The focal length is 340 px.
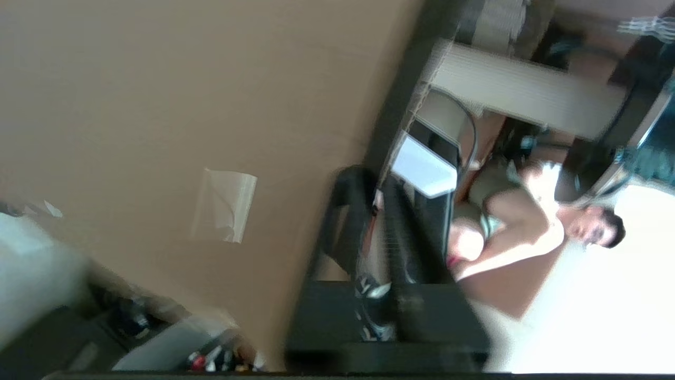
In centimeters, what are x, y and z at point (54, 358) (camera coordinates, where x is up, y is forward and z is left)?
(-23.3, 48.2, 40.2)

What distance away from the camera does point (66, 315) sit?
541 millimetres

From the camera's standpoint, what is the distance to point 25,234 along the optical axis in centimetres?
50.3

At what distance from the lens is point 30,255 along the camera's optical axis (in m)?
0.517

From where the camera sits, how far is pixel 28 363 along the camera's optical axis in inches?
19.27

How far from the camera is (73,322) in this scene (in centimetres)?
52.5

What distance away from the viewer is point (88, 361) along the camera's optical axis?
17.68 inches

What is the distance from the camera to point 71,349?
47.2 cm

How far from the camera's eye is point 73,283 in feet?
1.921

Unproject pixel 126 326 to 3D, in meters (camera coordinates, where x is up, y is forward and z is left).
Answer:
(-0.186, 0.474, 0.294)

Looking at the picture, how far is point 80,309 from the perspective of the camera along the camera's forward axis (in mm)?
579
